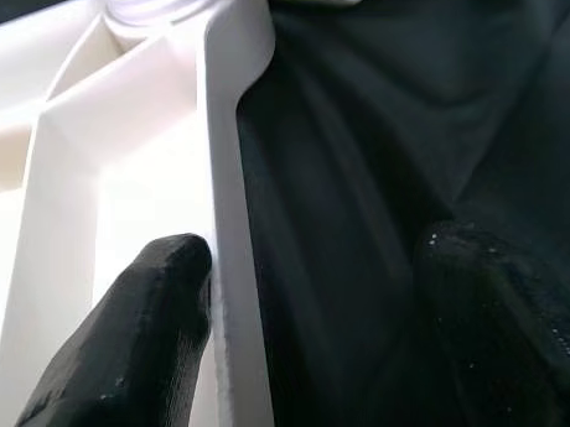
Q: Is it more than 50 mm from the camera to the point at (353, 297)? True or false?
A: true
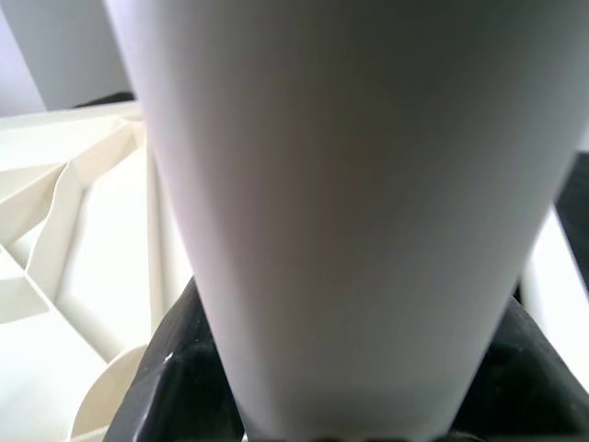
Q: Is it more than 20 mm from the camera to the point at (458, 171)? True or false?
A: true
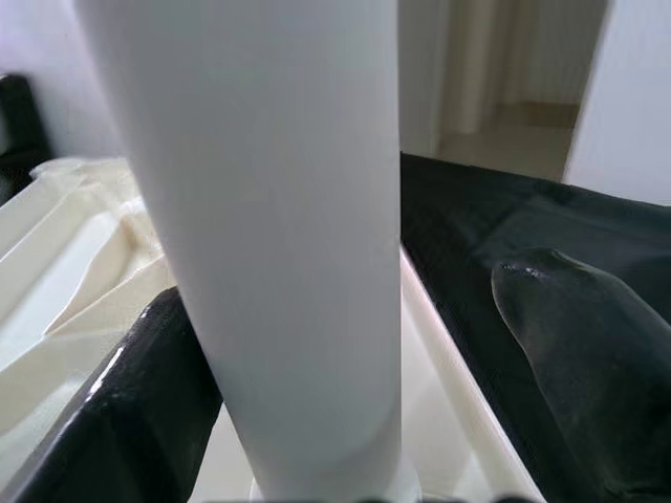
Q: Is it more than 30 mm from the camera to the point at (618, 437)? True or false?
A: true
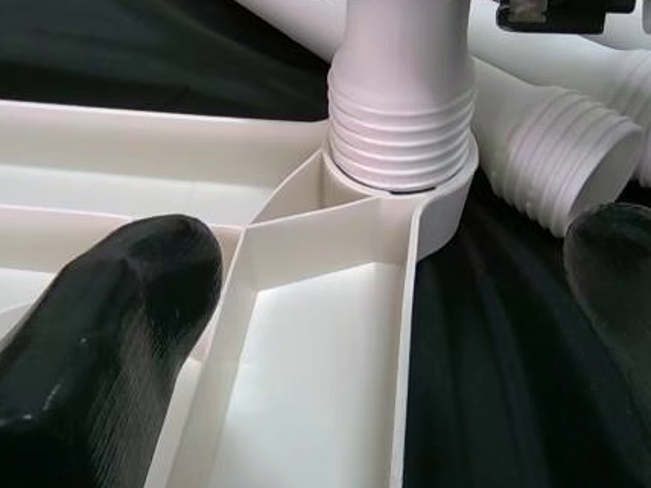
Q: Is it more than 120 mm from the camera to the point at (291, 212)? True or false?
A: true
